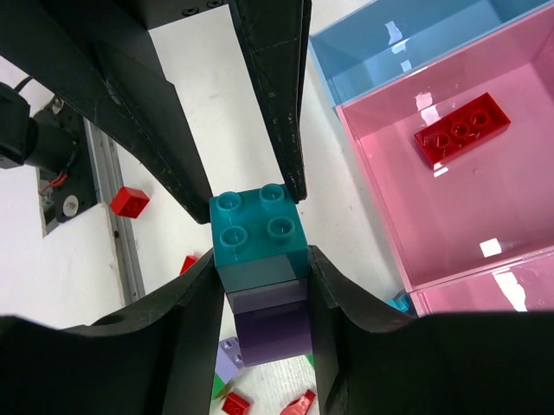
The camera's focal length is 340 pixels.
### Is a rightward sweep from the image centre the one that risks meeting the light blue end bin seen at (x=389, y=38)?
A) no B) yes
B

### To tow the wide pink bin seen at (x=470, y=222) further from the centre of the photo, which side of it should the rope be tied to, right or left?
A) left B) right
B

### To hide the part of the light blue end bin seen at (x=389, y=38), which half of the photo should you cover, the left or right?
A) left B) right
B

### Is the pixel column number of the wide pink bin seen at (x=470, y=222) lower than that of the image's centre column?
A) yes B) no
B

